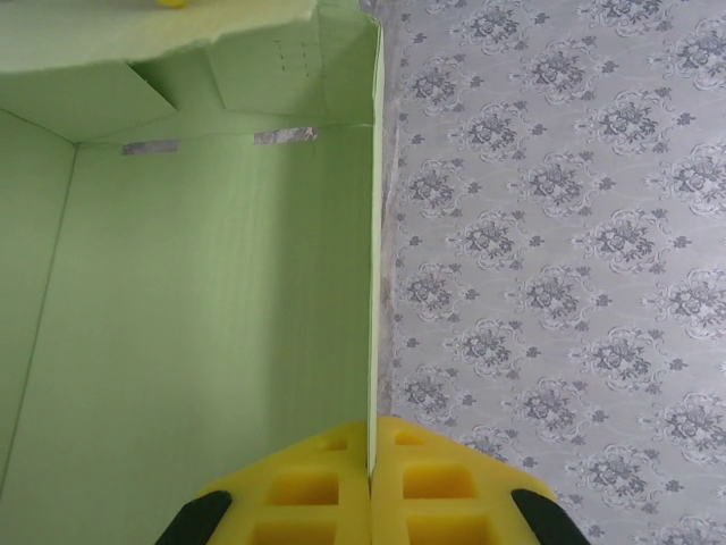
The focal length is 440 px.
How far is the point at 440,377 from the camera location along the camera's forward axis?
0.496 m

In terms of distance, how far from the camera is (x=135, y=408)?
0.119 meters

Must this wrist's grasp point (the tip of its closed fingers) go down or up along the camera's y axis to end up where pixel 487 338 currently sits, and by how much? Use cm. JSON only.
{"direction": "down", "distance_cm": 3.6}

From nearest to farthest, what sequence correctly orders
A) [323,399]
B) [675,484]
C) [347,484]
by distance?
1. [347,484]
2. [323,399]
3. [675,484]

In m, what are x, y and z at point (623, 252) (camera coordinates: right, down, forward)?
(0.256, -0.020, 0.436)

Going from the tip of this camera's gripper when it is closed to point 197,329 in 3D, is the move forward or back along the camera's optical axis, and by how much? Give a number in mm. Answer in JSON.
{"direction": "forward", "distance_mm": 29}

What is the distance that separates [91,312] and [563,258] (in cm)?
43.5

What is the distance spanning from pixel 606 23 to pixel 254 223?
47.9cm

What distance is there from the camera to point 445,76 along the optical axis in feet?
1.620

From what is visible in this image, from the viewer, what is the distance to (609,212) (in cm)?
44.0

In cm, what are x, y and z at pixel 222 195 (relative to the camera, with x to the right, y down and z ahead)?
(-4.1, -2.2, 12.9)

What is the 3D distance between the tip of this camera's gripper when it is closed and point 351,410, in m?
0.022

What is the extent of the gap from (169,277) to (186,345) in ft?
0.065

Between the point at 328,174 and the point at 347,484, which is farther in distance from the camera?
the point at 328,174

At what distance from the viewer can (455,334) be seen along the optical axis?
0.490 meters

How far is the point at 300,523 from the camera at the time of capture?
0.197 feet

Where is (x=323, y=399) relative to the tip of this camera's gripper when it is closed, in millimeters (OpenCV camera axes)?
(-12, -2, 23)

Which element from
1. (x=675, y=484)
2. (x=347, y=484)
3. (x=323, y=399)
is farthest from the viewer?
(x=675, y=484)

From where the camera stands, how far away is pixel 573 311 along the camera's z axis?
1.479ft

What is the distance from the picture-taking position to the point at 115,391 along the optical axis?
12.0cm

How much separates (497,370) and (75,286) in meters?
0.429

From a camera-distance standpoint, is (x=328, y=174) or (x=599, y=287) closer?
(x=328, y=174)

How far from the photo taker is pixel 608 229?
440 mm

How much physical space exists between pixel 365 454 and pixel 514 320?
0.425 metres

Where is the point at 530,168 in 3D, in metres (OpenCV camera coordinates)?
(0.174, -0.110, 0.465)

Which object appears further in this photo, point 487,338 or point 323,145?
point 487,338
